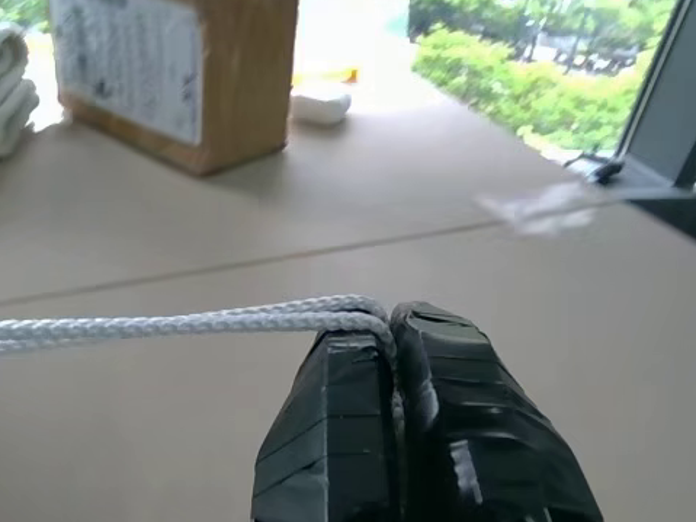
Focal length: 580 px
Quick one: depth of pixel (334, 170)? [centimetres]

It's roughly 40.7cm from the lens.

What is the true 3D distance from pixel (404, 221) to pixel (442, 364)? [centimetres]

Close to 28.9cm.

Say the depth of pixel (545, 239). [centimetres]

36.4cm from the camera.

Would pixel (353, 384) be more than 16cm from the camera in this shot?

Nope.

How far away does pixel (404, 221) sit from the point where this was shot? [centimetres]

Close to 35.7cm.

